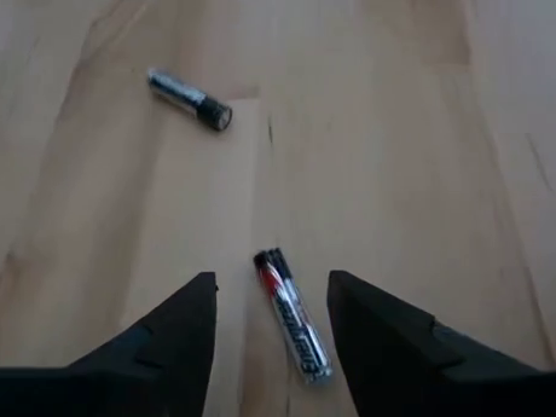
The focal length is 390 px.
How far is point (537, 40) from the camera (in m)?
0.18
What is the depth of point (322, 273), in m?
0.14
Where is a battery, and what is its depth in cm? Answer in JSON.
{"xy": [303, 341], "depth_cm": 11.9}
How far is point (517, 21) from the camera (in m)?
0.19
